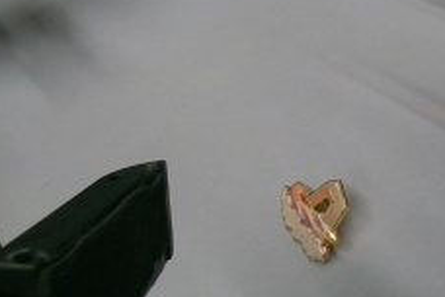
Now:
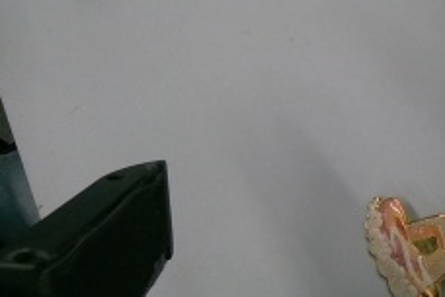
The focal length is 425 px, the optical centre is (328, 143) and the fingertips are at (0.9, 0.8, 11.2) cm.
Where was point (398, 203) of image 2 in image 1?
[300, 185]
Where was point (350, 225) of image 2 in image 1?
[266, 216]
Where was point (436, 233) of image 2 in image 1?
[327, 194]
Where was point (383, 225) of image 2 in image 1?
[292, 203]
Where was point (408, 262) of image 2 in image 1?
[313, 222]
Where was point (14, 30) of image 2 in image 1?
out of view
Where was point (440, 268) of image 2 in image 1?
[333, 217]
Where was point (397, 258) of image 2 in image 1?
[305, 223]
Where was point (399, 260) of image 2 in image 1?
[306, 224]
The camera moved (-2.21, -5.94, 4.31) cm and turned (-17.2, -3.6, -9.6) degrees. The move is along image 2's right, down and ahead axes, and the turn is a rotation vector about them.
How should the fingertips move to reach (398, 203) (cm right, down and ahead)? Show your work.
Match in image 1: (300, 185)
Lens distortion: small
Without the rotation = (300, 185) rotated by (17.2, 3.6, 9.6) degrees = (331, 54)
Disparity in y = 54 − 203 = -149 px
Pixels from centre = 54 − 143 = -89 px
Depth = (focal length × move down − pixels from centre × move ahead) ÷ disparity = (425 × (-5.94) − (-89) × 4.31) ÷ (-149) = (-2524.5 − (-383.59)) ÷ (-149) = -2140.91 ÷ (-149) = 14.4 cm
Right of the camera = (x − centre x) × depth ÷ focal length = (398 − 328) × 14.4 ÷ 425 = 2.4 cm
Down from the camera = (y − centre y) × depth ÷ focal length = (203 − 143) × 14.4 ÷ 425 = 2.0 cm
Offset = (right, down, depth) − fingertips = (2.4, 2.0, 14.4) − (0.9, 0.8, 11.2) = (1.5, 1.2, 3.2) cm
Is that point where the fingertips would close? no
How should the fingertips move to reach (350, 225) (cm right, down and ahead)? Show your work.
Match in image 1: (266, 216)
Lens distortion: small
Without the rotation = (266, 216) rotated by (17.2, 3.6, 9.6) degrees = (293, 79)
Disparity in y = 79 − 225 = -146 px
Pixels from centre = 79 − 143 = -64 px
Depth = (focal length × move down − pixels from centre × move ahead) ÷ disparity = (425 × (-5.94) − (-64) × 4.31) ÷ (-146) = (-2524.5 − (-275.84)) ÷ (-146) = -2248.66 ÷ (-146) = 15.4 cm
Right of the camera = (x − centre x) × depth ÷ focal length = (350 − 328) × 15.4 ÷ 425 = 0.8 cm
Down from the camera = (y − centre y) × depth ÷ focal length = (225 − 143) × 15.4 ÷ 425 = 3.0 cm
Offset = (right, down, depth) − fingertips = (0.8, 3.0, 15.4) − (0.9, 0.8, 11.2) = (-0.1, 2.2, 4.2) cm
Is that point where the fingertips would close? no
